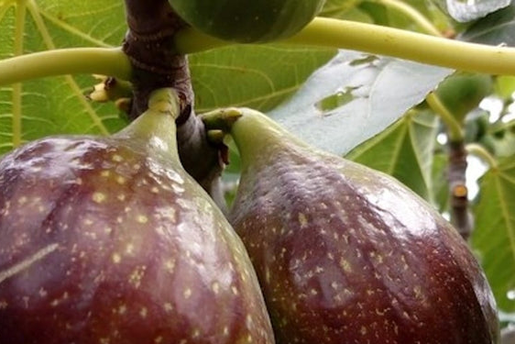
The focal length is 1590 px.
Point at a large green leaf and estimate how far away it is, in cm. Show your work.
Position in the image: (356, 98)
Endpoints: (284, 124), (447, 69)
Size in pixels = sqrt((447 - 284)**2 + (124 - 69)**2) = 172 px
Physical size ~ 2.9 cm
Distance from the camera = focal length * physical size / size in pixels = 1590 * 2.9 / 172 = 26.8 cm
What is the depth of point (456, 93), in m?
0.330
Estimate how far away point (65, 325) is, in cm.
20.9
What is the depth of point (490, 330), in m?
0.237
